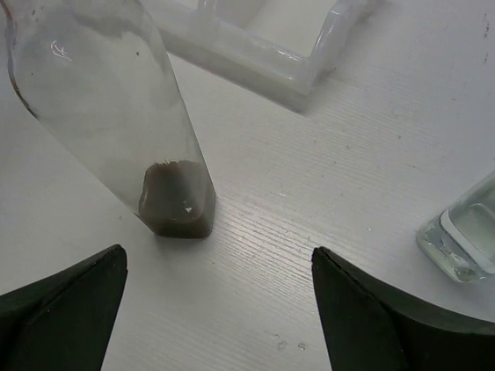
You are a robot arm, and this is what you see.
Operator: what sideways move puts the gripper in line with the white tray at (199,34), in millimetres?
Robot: Just about 30 millimetres left.
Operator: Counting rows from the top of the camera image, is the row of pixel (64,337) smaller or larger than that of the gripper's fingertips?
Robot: The row number is larger for pixel (64,337).
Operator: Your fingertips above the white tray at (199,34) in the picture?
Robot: No.
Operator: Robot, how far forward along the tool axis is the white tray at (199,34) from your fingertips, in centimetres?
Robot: 27.7 centimetres in the pointing direction.
